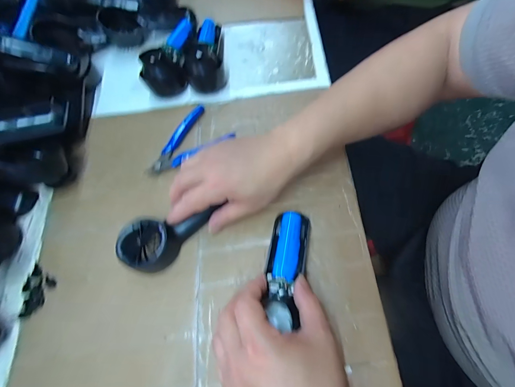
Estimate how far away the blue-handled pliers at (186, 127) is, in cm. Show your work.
Edge pixels: (153, 174), (232, 132)
Real span across the line of sight: about 12.3 cm
Apparent span = sqrt((232 - 153)^2 + (174 - 132)^2) = 89 px
Focal length: about 270 px
Distance from the camera = focal length * real span / apparent span = 270 * 12.3 / 89 = 37.3 cm
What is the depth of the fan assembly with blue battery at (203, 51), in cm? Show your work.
Edge pixels: (205, 18), (210, 93)
Real span across the line of sight: about 11.7 cm
Apparent span = sqrt((210 - 205)^2 + (93 - 18)^2) = 75 px
Distance from the camera = focal length * real span / apparent span = 270 * 11.7 / 75 = 42.1 cm
